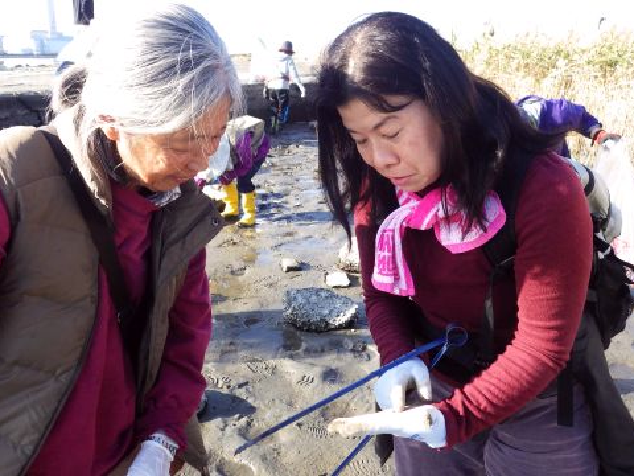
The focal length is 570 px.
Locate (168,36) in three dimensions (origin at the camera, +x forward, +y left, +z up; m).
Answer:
(1.17, 0.30, 0.41)

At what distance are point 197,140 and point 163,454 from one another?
0.83m

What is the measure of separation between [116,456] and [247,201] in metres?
4.31

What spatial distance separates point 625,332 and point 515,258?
2669 millimetres

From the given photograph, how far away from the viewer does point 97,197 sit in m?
1.21

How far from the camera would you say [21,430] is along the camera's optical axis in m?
1.20

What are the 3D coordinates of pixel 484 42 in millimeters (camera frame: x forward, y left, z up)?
(9012, -2621, 3057)

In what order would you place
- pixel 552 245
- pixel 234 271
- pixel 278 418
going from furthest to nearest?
pixel 234 271, pixel 278 418, pixel 552 245

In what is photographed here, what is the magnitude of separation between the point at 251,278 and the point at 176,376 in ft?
9.00

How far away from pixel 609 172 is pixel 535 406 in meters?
2.30

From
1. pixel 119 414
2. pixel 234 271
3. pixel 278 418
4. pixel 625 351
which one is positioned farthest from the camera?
pixel 234 271

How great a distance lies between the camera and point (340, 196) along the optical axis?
160 centimetres

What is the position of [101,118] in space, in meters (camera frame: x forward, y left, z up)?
(1.23, 0.46, 0.26)

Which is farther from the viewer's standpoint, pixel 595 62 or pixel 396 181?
pixel 595 62

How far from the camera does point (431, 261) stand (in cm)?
140

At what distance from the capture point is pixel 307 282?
14.1 ft

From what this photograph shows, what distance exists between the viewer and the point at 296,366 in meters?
3.04

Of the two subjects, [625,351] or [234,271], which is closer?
[625,351]

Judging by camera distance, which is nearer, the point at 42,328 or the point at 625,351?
the point at 42,328

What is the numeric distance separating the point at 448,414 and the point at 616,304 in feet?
1.69

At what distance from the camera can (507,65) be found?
326 inches

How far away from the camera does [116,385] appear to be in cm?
142

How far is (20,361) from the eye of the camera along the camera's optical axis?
3.88 ft
